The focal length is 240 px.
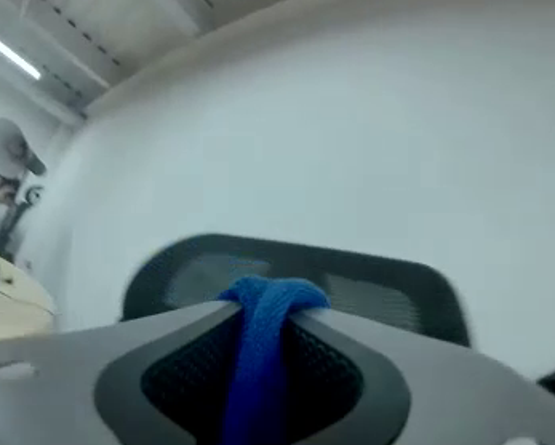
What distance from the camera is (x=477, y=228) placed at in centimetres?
52.9

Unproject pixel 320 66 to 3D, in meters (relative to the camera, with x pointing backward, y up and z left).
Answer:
(-0.936, 0.688, -0.206)

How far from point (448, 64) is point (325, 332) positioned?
41.02 inches

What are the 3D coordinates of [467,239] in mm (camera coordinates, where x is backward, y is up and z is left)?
(-534, -56, -477)

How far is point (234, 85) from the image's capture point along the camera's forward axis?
1155mm

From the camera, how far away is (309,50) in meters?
1.00

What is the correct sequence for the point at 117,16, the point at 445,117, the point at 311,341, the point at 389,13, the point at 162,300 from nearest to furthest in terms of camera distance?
the point at 311,341 < the point at 162,300 < the point at 445,117 < the point at 389,13 < the point at 117,16

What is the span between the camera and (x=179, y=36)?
1.76 m

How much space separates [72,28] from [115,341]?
349.9cm

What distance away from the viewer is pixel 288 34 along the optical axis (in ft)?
3.67

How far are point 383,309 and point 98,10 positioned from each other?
3.12 metres

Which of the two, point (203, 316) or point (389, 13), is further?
point (389, 13)

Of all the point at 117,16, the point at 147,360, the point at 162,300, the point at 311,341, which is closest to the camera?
the point at 147,360

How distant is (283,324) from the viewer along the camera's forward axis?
0.332 ft

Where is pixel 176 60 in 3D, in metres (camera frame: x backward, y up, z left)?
(-1.676, 1.382, 0.863)

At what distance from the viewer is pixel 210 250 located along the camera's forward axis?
0.947 feet

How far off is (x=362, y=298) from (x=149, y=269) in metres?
0.23

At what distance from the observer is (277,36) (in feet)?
3.80

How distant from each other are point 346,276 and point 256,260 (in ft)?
0.33

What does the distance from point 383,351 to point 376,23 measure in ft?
4.39

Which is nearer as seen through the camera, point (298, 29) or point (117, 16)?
point (298, 29)

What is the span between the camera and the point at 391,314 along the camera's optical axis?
0.19 meters

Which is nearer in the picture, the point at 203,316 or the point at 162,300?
the point at 203,316
